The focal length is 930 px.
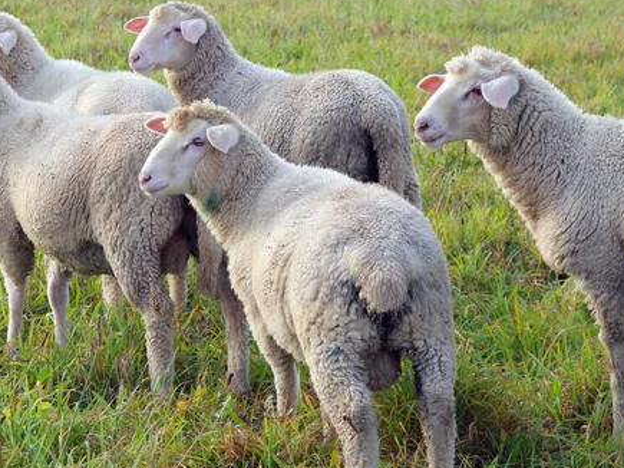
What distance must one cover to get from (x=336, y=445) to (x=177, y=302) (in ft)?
4.66

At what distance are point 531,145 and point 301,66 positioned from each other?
4492mm

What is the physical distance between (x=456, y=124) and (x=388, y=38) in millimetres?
5638

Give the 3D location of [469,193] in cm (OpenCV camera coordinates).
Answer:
(91, -23, 542)

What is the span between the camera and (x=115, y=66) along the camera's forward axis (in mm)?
8027

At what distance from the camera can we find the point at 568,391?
3655 millimetres

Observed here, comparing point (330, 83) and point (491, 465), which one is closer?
point (491, 465)

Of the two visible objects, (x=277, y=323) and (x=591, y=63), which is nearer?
(x=277, y=323)

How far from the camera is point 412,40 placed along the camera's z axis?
893cm

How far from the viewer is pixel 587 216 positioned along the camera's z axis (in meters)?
3.58

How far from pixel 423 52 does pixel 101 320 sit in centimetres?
509

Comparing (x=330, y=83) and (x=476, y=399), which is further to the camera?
(x=330, y=83)

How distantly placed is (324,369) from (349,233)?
42 cm

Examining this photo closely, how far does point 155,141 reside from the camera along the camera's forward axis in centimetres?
377

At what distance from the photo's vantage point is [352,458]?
2812 millimetres

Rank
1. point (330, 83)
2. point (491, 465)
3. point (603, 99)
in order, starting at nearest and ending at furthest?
point (491, 465) → point (330, 83) → point (603, 99)

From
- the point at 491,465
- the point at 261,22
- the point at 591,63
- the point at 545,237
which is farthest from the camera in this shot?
the point at 261,22

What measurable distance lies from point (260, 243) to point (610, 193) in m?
1.35

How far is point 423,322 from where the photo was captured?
2.87 meters

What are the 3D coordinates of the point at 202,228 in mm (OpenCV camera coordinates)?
(-449, -21, 3819)

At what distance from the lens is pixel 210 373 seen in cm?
396

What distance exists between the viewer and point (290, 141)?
14.6 ft

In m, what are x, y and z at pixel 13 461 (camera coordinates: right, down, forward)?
(-0.98, 0.74, 2.99)
